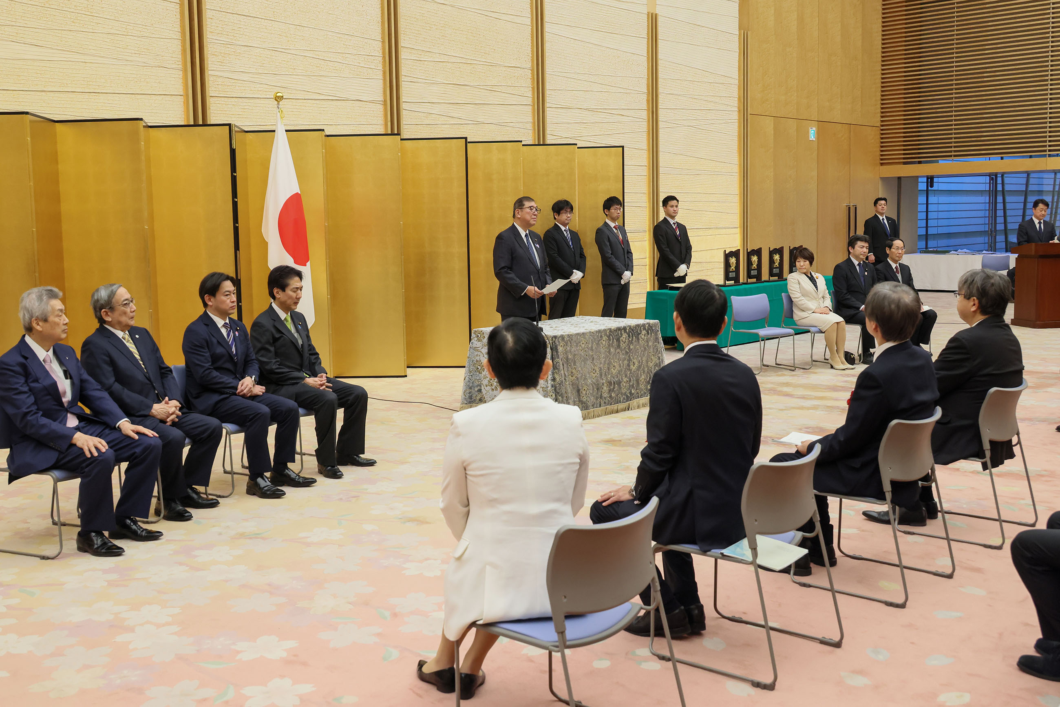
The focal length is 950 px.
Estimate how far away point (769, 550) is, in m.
2.949
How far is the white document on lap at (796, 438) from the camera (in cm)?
381.2
